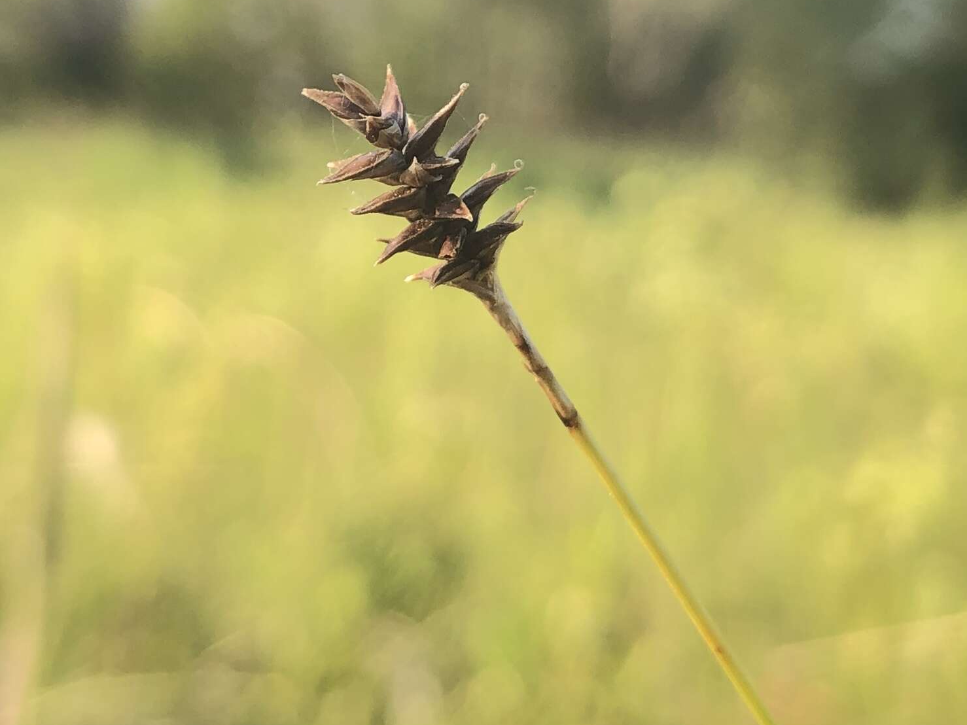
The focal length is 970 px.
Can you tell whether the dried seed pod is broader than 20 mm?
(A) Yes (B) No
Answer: (B) No
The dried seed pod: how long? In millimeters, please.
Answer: 13 mm
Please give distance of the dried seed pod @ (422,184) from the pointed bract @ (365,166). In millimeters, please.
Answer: 3 mm
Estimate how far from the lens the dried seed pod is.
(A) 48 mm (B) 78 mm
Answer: (A) 48 mm
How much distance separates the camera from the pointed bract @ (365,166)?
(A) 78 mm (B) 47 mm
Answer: (B) 47 mm
